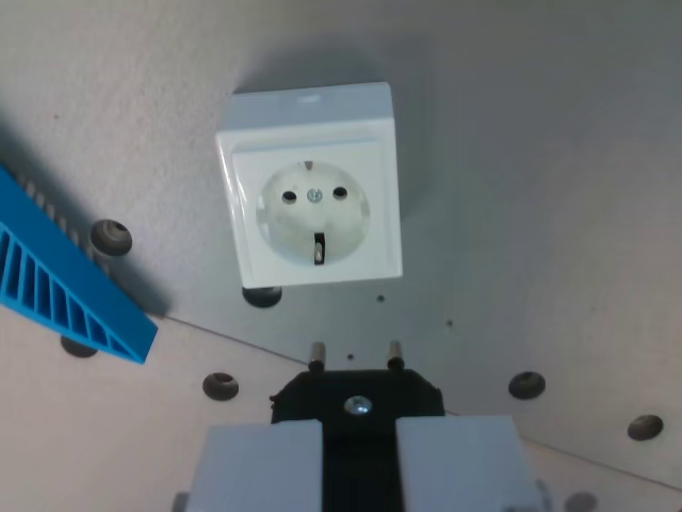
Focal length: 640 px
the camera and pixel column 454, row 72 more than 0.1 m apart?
Yes
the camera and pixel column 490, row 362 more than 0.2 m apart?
Yes
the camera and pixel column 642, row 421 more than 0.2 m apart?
Yes
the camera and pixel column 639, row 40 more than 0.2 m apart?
Yes
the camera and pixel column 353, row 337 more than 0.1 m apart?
Yes
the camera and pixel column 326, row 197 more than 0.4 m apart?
No
